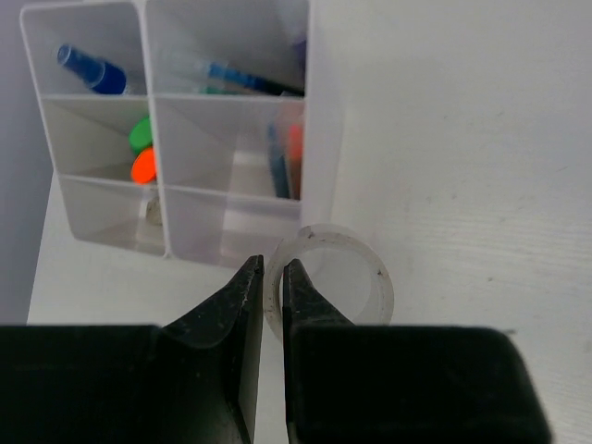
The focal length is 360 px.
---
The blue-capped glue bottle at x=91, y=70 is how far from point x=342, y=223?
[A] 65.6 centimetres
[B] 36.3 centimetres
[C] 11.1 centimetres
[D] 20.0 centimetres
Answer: D
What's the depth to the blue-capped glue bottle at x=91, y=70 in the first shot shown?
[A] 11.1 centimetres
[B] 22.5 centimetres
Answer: B
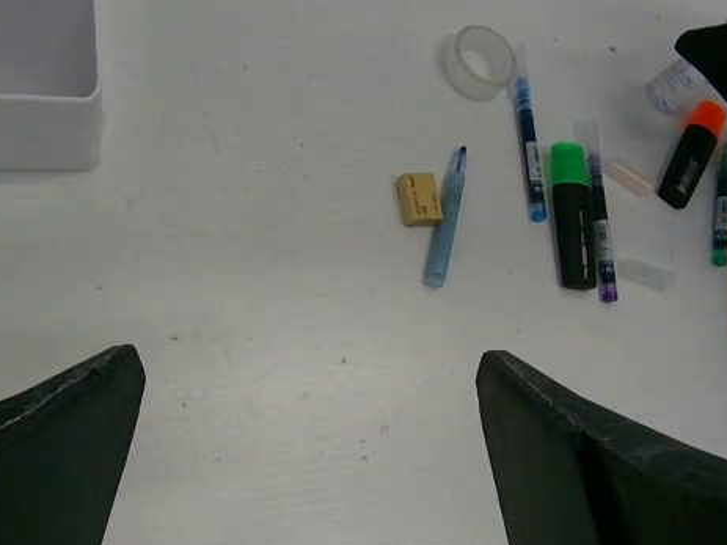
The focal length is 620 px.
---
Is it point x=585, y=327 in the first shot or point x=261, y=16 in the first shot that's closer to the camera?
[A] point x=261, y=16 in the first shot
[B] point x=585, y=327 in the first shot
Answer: A
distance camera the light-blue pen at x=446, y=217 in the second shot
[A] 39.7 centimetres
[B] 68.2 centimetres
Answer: A
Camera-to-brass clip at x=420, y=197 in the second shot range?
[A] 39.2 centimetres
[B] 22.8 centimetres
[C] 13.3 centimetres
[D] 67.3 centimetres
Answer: A
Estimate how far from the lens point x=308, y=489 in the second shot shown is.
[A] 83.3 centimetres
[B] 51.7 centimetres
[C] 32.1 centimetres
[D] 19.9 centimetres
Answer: C
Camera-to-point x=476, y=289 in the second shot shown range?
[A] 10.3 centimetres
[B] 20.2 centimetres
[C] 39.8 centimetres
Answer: C
